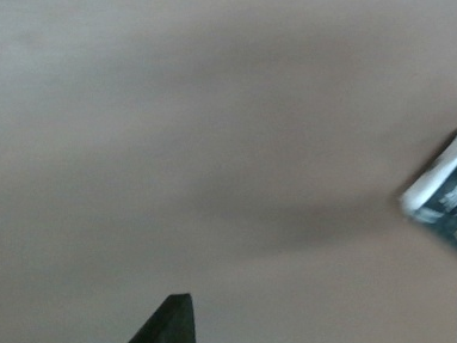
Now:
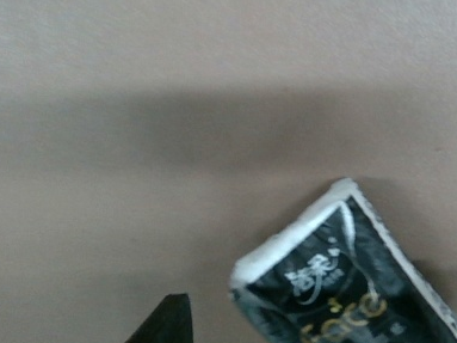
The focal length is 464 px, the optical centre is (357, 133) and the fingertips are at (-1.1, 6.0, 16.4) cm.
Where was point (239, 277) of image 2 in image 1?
[412, 202]
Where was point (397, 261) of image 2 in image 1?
out of view
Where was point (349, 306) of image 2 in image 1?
out of view
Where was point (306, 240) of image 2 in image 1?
[454, 171]
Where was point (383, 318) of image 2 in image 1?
out of view
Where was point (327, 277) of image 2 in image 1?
out of view
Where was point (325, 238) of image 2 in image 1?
out of view
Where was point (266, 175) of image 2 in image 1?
[410, 136]
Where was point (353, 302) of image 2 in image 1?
out of view
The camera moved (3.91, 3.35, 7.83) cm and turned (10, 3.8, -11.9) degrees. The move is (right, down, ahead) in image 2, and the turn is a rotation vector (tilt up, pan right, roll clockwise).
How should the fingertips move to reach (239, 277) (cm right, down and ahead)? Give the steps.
Match in image 1: (412, 202)
Lens distortion: small
Without the rotation = (412, 202) rotated by (-10, -3.8, 11.9) degrees = (358, 294)
Disparity in x = 358 − 239 = 119 px
Pixels from centre = 358 − 357 = 1 px
Depth = (focal length × move right − pixels from centre × move ahead) / disparity = (464 × 3.91 − 1 × 7.83) / 119 = (1814.24 − 7.83) / 119 = 1806.41 / 119 = 15.2 cm
Right of the camera = (x − centre x) × depth / focal length = (239 − 357) × 15.2 / 464 = -3.9 cm
Down from the camera = (y − centre y) × depth / focal length = (277 − 133) × 15.2 / 464 = 4.7 cm
From the fingertips = (right, down, depth) − fingertips = (-3.9, 4.7, 15.2) − (-1.1, 6.0, 16.4) = (-2.8, -1.3, -1.2) cm
Would the fingertips close on that exact spot? maybe
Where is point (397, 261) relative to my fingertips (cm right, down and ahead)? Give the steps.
Match in image 1: out of view, so can't triangulate
Depth by eye ≈ 16.0 cm
Right of the camera = (x − centre x) × depth / focal length = (397 − 357) × 16.0 / 464 = 1.4 cm
Down from the camera = (y − centre y) × depth / focal length = (261 − 133) × 16.0 / 464 = 4.4 cm
From the fingertips = (right, down, depth) − fingertips = (1.4, 4.4, 16.0) − (-1.1, 6.0, 16.4) = (2.5, -1.6, -0.4) cm
Would the fingertips close on that exact spot? maybe
